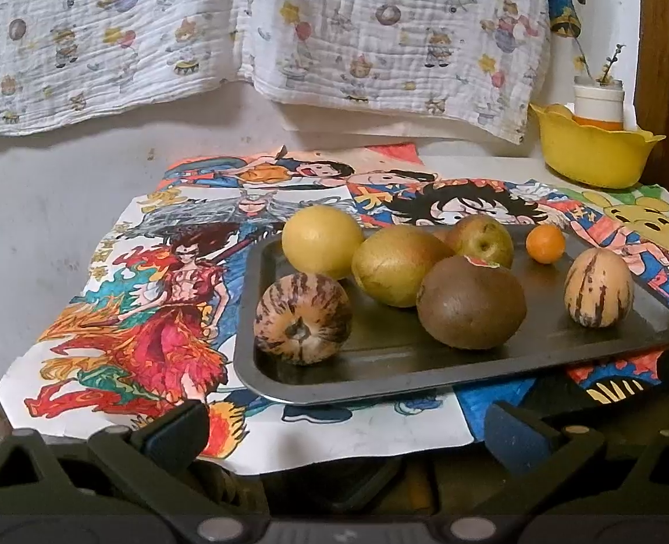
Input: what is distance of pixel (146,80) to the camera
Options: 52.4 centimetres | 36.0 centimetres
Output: 52.4 centimetres
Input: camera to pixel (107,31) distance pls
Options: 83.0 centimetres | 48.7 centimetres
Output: 48.7 centimetres
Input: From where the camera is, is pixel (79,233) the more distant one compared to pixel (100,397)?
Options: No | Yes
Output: Yes
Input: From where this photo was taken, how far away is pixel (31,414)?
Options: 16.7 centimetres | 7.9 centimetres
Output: 16.7 centimetres
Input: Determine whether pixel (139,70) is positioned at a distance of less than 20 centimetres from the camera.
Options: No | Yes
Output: No
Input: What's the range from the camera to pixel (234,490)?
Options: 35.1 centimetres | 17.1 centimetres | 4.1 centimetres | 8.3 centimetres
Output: 17.1 centimetres
